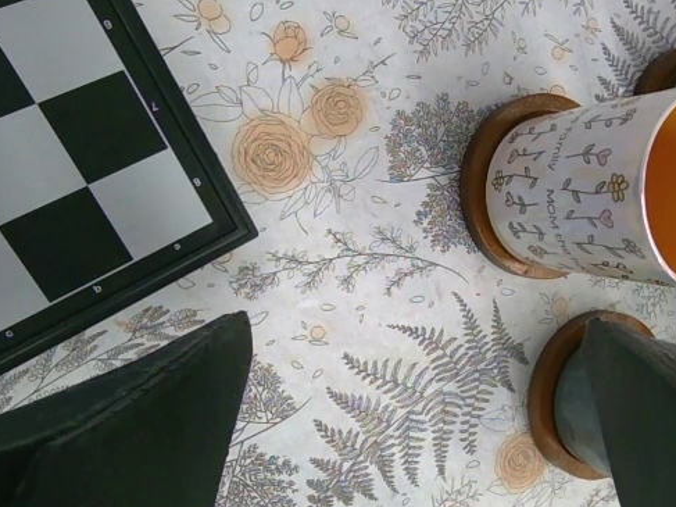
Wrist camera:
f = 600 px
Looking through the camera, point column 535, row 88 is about 34.5 centimetres away.
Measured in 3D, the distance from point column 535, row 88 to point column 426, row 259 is 12.4 centimetres.
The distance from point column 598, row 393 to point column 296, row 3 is 24.2 centimetres.
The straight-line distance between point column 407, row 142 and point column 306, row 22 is 7.9 centimetres.
